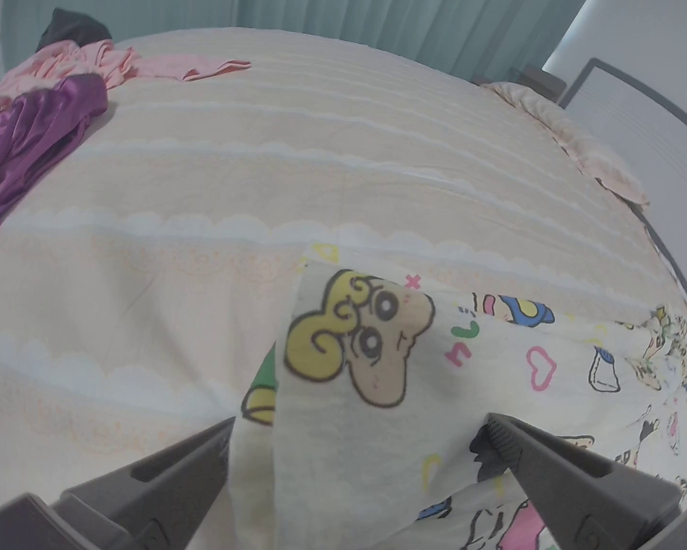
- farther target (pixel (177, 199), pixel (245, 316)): Pixel (177, 199).
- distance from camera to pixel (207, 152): 147 millimetres.
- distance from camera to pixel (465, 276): 124 millimetres.
